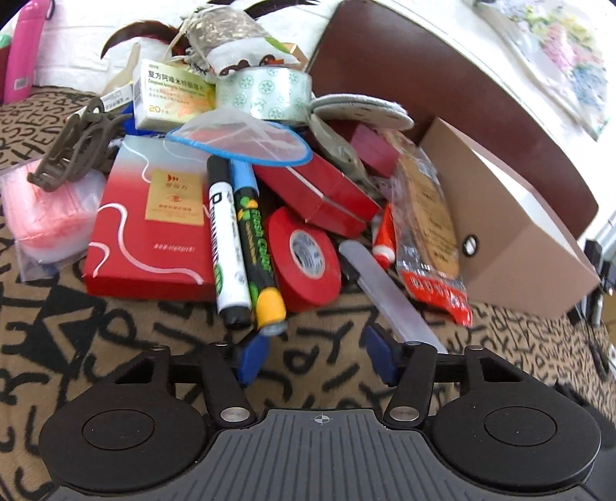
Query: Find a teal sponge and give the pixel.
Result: not in view
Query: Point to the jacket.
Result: not in frame
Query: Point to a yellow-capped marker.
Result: 256,247
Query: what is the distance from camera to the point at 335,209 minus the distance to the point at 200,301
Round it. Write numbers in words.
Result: three centimetres
